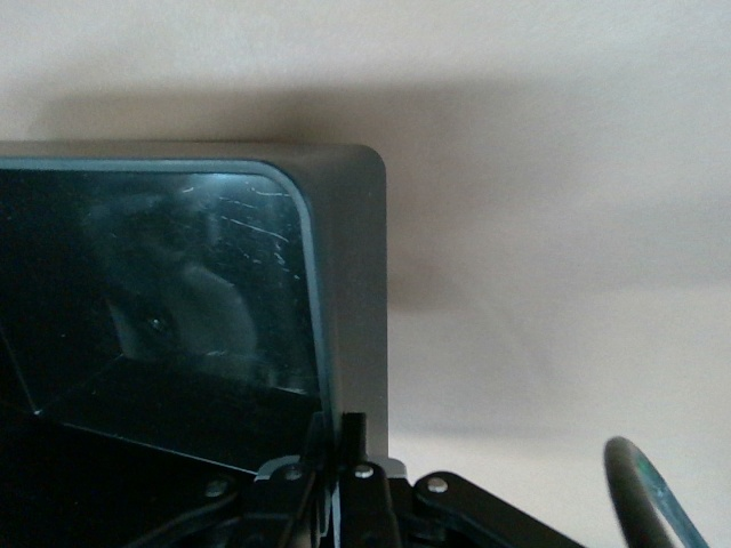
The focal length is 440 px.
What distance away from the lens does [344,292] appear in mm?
139

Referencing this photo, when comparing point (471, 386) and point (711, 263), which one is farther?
point (471, 386)

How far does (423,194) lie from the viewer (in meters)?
0.261

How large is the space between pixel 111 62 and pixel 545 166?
0.902ft

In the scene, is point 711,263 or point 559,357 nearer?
point 711,263

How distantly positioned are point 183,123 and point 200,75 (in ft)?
0.112

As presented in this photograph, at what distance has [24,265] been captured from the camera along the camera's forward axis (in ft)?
0.899

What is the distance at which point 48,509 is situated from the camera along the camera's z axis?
0.247m

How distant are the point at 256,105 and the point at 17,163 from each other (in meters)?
0.154

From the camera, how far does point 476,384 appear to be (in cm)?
31.2

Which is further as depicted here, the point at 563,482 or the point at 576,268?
the point at 563,482

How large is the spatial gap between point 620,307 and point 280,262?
197 mm

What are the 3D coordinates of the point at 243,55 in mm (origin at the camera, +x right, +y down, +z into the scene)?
(-72, -128, 255)

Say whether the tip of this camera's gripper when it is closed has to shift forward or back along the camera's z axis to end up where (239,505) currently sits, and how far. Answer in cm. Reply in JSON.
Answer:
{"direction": "back", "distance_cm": 5.5}

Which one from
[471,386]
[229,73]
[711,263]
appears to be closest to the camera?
[711,263]

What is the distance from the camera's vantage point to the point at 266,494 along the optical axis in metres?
0.108

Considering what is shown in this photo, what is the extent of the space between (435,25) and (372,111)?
0.053m

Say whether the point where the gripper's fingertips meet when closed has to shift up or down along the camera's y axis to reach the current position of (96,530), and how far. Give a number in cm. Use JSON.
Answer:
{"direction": "down", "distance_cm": 7.9}

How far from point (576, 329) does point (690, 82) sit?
142 mm

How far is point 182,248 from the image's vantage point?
0.257 metres

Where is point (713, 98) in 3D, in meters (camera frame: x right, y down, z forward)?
(0.158, -0.081, 0.201)

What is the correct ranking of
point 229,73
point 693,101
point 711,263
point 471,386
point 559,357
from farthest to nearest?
point 471,386 → point 559,357 → point 229,73 → point 711,263 → point 693,101

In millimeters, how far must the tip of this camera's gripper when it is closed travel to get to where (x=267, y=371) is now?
124

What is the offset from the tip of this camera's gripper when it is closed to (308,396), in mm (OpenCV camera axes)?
(-26, 15, 110)

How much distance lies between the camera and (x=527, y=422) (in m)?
0.314

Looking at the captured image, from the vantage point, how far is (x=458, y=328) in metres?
0.296

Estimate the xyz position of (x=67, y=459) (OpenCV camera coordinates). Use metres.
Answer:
(-0.191, 0.117, 0.278)
